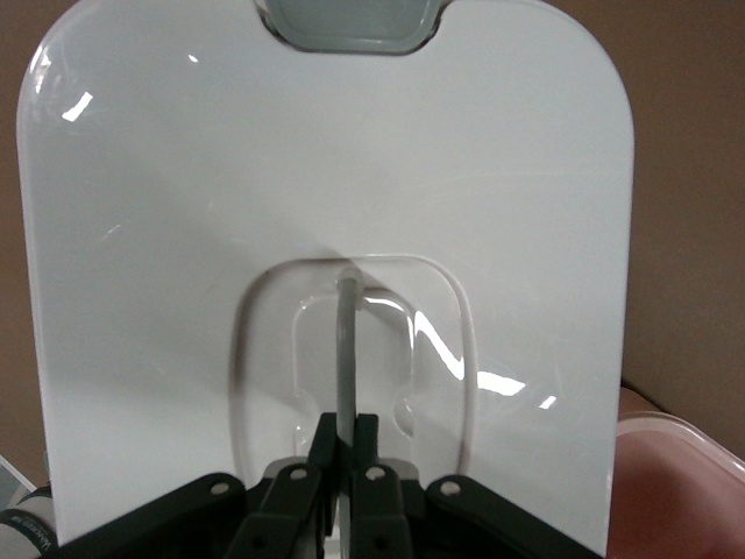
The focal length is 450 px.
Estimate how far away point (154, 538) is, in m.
0.09
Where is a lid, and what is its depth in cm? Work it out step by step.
Pixel: (175, 188)
Opposite edges: (27, 265), (627, 278)
Span in pixels = sqrt((627 - 27)**2 + (278 - 265)**2) = 600 px
Real span ~ 22.7 cm
Distance = focal length * real span / span in pixels = 450 * 22.7 / 600 = 17.0 cm
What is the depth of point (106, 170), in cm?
16.1
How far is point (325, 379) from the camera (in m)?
0.18
